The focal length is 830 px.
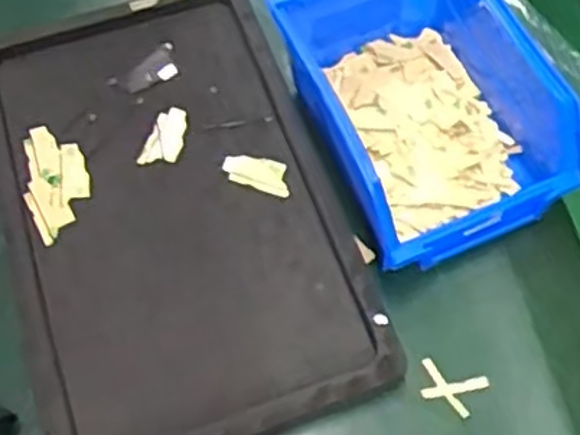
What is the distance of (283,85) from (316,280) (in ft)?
0.397

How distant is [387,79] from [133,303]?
181mm

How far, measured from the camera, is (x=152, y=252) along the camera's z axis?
40.9 cm

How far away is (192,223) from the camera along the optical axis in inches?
16.35

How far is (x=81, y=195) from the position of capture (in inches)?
16.79

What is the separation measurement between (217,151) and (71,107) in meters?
0.084

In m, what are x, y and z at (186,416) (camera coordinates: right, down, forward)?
(-0.045, 0.086, 0.367)

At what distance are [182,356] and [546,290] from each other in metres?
0.178

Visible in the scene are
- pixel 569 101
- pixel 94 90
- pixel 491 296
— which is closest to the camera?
pixel 569 101

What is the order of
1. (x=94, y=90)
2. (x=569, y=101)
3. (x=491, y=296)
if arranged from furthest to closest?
(x=94, y=90) > (x=491, y=296) > (x=569, y=101)

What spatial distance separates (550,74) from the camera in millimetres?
384

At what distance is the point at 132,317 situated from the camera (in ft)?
1.293

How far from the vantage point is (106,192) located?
42.7 centimetres

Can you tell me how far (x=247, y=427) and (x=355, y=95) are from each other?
182mm

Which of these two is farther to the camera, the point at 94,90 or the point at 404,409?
the point at 94,90

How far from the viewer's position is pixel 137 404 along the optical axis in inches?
14.68

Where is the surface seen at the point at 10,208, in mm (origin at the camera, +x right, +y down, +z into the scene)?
(-143, -5, 427)

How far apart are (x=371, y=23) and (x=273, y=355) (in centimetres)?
19.1

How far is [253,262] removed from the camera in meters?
0.406

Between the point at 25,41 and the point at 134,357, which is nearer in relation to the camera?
the point at 134,357

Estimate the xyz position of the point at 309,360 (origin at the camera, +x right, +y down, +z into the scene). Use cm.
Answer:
(0.9, 6.5, 38.3)

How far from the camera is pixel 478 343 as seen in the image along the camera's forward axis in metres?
0.398
